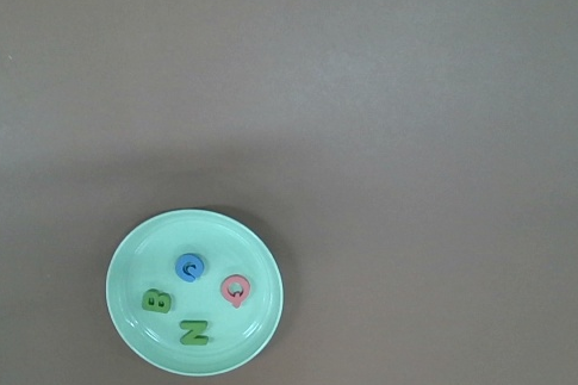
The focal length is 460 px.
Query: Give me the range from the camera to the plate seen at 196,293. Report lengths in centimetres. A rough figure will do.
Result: 54 cm
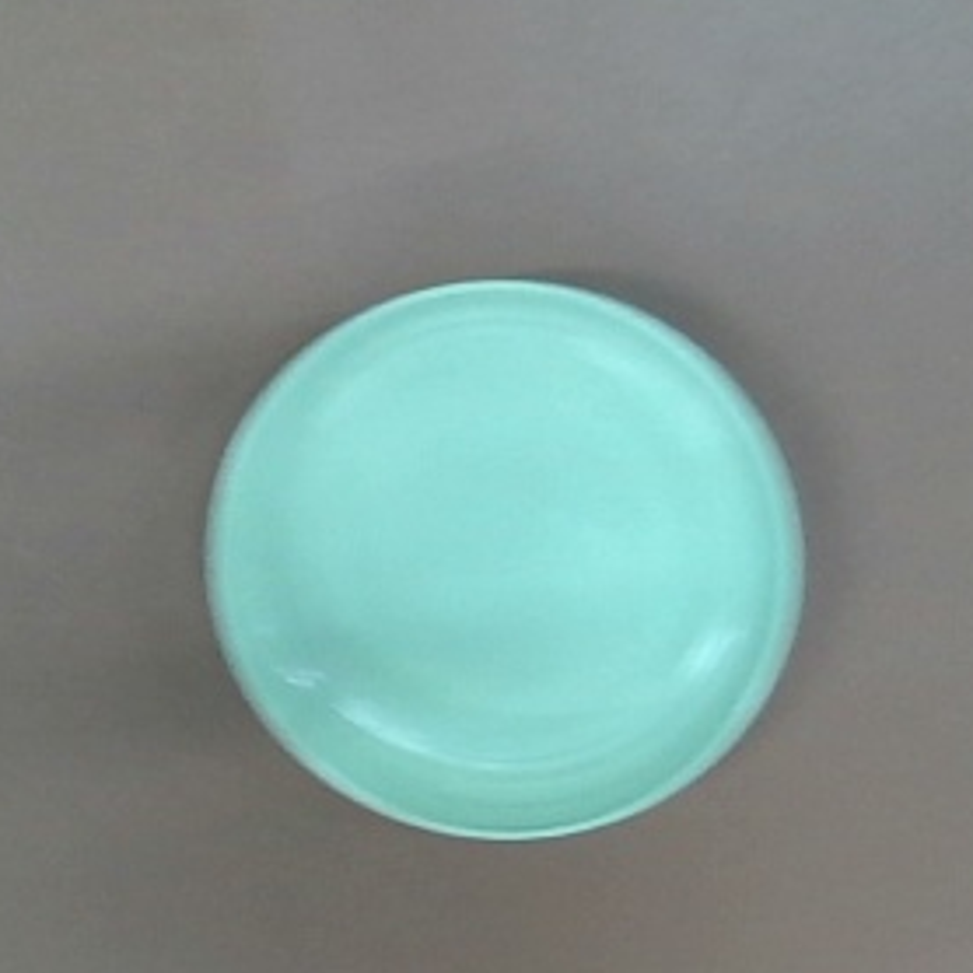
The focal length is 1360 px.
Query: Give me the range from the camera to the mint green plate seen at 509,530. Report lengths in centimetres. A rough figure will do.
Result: 48 cm
